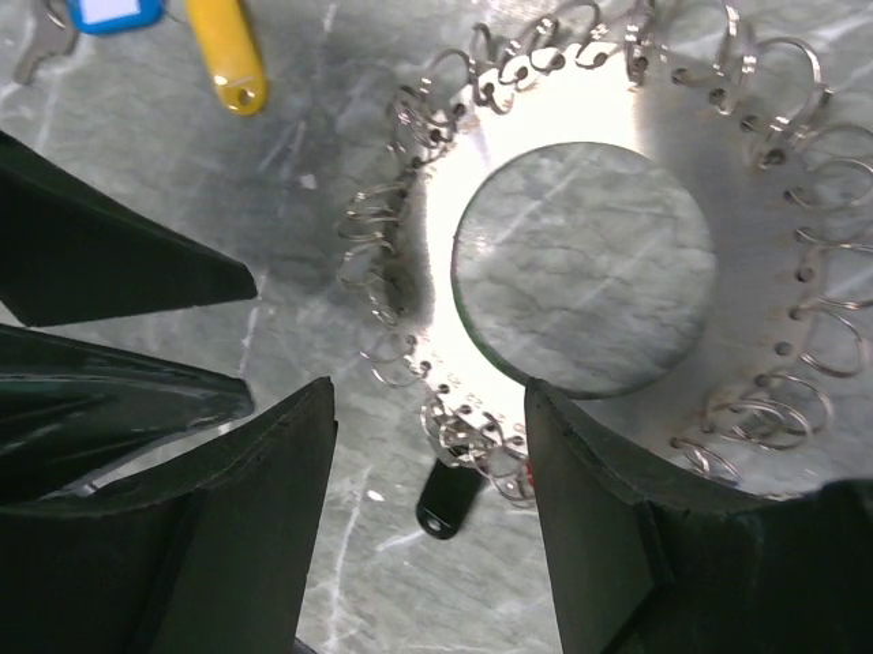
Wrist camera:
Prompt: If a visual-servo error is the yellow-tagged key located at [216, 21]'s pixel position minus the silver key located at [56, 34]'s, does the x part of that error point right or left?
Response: Right.

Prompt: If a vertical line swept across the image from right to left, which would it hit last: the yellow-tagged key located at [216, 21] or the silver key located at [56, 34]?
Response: The silver key.

